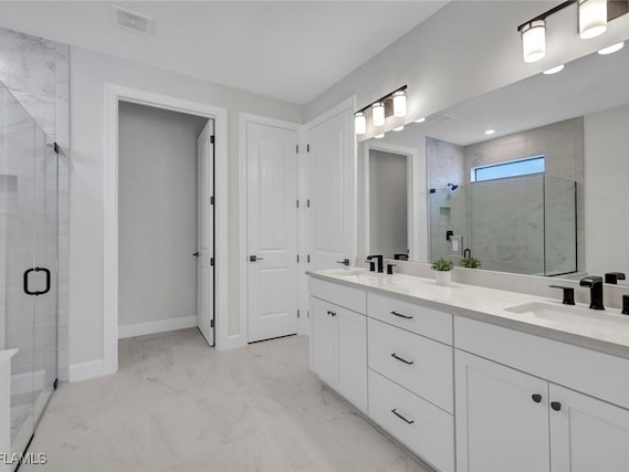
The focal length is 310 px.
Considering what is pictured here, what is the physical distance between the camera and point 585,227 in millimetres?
1392

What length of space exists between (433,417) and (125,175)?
3801 mm

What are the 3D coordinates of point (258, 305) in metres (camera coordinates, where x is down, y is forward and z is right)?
(0.75, 3.41, -0.60)

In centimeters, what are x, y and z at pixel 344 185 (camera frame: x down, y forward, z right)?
(-49, 299, 29)

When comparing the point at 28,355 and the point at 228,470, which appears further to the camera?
the point at 28,355

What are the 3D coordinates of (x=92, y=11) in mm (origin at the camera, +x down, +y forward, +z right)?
(-1532, 2197, -1512)

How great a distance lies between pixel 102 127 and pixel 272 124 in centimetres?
156

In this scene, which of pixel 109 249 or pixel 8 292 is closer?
pixel 8 292

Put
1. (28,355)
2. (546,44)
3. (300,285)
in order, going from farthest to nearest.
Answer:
(300,285) → (28,355) → (546,44)

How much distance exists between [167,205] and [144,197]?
0.84ft

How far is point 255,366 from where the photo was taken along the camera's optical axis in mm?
2803

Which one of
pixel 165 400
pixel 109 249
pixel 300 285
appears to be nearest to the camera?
pixel 165 400

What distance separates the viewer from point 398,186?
2.42 meters

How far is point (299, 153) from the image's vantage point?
3.64 meters

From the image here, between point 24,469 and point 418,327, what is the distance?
2.07 meters

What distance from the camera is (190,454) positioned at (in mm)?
1698

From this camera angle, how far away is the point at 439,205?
209cm

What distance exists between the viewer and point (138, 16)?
224 centimetres

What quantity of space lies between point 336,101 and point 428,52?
113cm

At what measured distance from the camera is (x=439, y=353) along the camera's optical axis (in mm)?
1394

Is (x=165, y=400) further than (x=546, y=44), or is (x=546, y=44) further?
(x=165, y=400)

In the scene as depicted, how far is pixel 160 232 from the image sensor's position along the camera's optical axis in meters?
3.84

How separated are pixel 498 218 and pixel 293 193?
2.26m
